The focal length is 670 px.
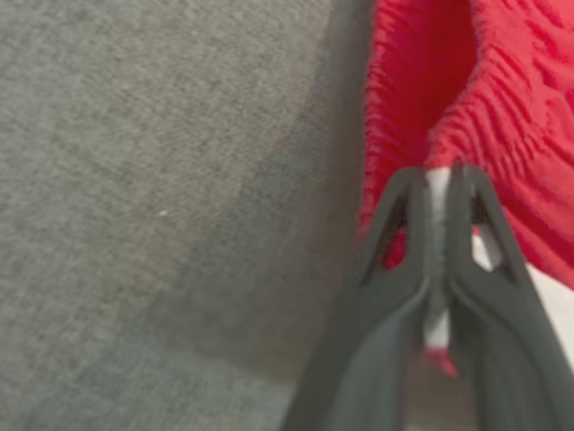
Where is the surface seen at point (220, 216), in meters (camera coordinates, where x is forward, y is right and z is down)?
(0.134, -0.012, 0.000)

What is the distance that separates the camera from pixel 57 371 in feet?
0.380

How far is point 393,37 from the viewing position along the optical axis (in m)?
0.157

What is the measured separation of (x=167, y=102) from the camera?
0.128 m

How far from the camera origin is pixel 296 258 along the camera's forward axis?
14.4 centimetres

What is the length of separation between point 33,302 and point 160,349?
2.3 centimetres

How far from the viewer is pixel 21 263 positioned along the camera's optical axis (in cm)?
11.3

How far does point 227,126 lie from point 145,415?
0.054 meters

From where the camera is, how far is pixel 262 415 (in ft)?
0.450

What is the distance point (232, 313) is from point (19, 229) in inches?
1.62

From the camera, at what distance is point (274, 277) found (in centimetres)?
14.1

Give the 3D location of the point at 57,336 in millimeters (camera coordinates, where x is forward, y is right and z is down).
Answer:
(116, -35, 19)

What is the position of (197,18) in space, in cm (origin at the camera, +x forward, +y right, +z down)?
(13.2, -1.7, -3.9)

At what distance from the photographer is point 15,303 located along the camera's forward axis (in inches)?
4.43

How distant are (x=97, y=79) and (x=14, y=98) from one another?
14 mm

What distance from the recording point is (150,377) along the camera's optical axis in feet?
0.409

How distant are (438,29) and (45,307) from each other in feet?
0.351
